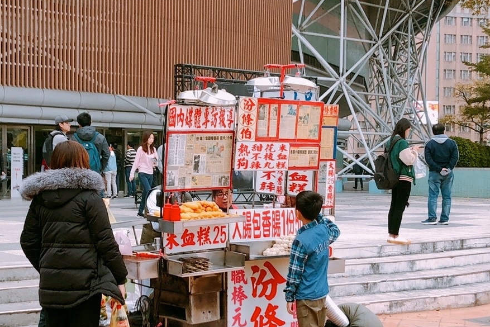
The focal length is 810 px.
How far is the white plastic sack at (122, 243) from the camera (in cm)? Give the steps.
Edge pixels: (119, 228), (127, 255)
Real size ~ 20.6 cm
Apparent size = sqrt((127 - 119)**2 + (255 - 228)**2) = 28 px
Distance = focal length * real size / apparent size = 810 * 20.6 / 28 = 595.9 cm
